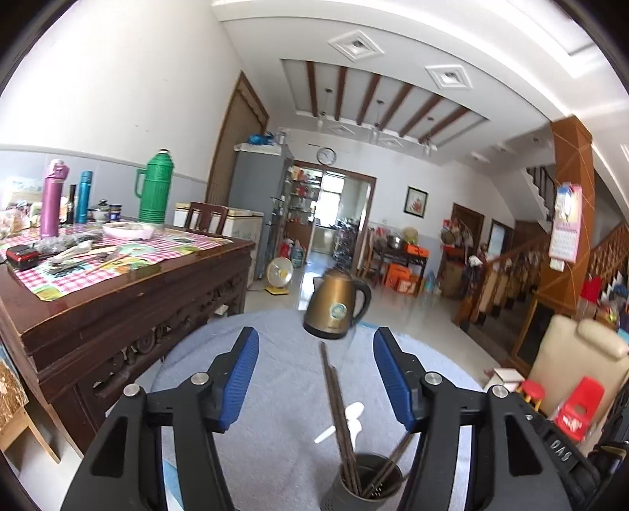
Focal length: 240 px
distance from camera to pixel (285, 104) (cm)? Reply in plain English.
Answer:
Pixel (285, 104) lies at roughly 323.7 cm from the camera.
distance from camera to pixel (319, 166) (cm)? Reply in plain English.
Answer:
Pixel (319, 166) lies at roughly 451.1 cm from the camera.
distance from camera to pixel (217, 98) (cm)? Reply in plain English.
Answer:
Pixel (217, 98) lies at roughly 186.0 cm from the camera.
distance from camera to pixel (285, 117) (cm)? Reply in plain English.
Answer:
Pixel (285, 117) lies at roughly 377.3 cm from the camera.
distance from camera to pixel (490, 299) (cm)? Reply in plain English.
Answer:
Pixel (490, 299) lies at roughly 271.6 cm from the camera.
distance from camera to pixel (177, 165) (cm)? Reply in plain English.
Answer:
Pixel (177, 165) lies at roughly 168.9 cm from the camera.
